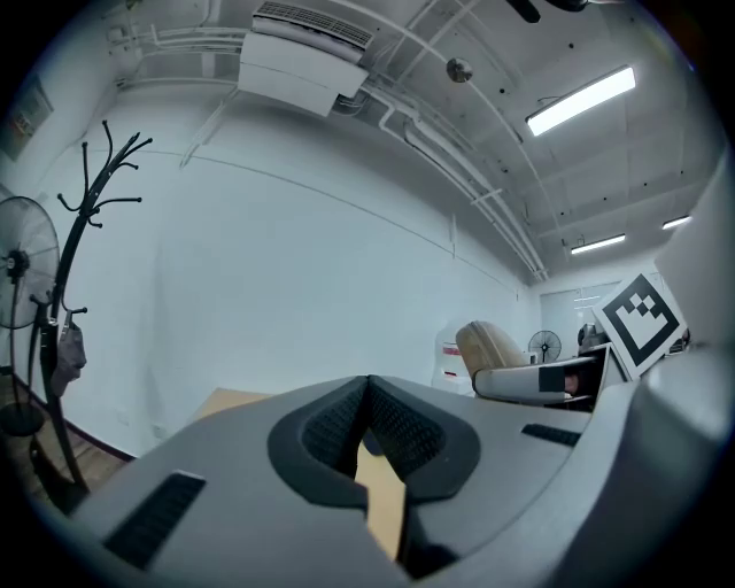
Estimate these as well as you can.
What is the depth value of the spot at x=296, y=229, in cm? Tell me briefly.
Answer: The spot at x=296, y=229 lies at roughly 117.3 cm from the camera.
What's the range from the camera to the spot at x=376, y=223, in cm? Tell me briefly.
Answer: The spot at x=376, y=223 lies at roughly 154.7 cm from the camera.
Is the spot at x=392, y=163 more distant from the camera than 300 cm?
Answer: No.
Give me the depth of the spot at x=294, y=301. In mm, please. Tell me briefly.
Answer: The distance between the lens and the spot at x=294, y=301 is 1087 mm.
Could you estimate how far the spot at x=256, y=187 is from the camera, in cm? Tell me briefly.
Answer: The z-distance from the camera to the spot at x=256, y=187 is 105.4 cm.
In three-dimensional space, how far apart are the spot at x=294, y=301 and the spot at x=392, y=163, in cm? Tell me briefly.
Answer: The spot at x=294, y=301 and the spot at x=392, y=163 sit about 197.1 cm from each other.
